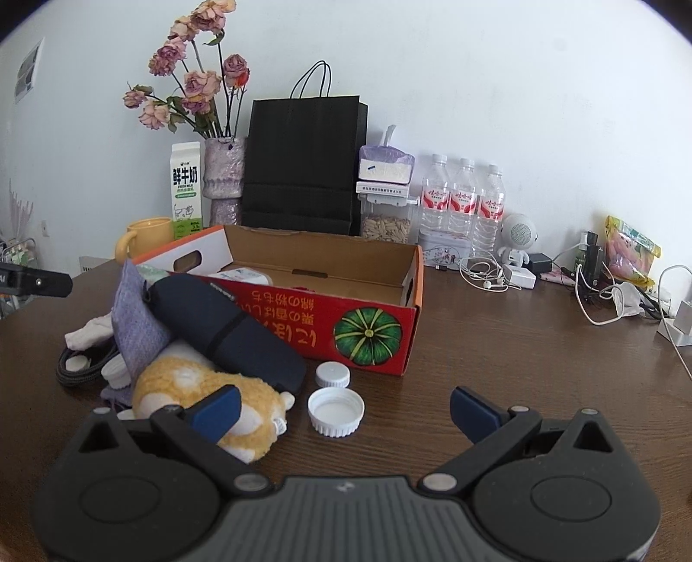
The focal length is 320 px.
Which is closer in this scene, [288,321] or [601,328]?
[288,321]

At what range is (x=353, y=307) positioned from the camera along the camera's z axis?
267 mm

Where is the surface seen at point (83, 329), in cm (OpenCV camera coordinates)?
(-28.2, 1.9, 25.8)

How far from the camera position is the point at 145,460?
55mm

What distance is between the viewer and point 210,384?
0.593 feet

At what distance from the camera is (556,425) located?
75 mm

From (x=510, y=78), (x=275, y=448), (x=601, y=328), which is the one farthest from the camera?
(x=510, y=78)

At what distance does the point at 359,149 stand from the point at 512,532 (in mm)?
661

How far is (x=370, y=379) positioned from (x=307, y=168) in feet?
1.624

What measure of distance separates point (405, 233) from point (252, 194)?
13.67 inches

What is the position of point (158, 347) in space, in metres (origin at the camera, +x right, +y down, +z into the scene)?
(-0.137, 0.026, 0.205)

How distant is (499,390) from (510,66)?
0.716 meters

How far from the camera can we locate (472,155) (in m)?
0.622

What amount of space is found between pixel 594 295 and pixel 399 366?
1.800 ft

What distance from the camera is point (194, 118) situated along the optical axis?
0.597 m

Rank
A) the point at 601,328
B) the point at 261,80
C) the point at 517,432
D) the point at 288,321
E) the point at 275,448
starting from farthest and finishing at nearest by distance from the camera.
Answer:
the point at 261,80 → the point at 601,328 → the point at 288,321 → the point at 275,448 → the point at 517,432

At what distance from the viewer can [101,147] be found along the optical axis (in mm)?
817

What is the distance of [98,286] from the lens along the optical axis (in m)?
0.421

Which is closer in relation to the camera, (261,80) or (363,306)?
(363,306)

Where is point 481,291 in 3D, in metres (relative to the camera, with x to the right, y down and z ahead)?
(0.230, -0.036, 0.517)

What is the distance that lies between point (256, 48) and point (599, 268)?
101.3cm

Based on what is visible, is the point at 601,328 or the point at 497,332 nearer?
the point at 497,332

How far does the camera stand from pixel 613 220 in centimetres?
55.0
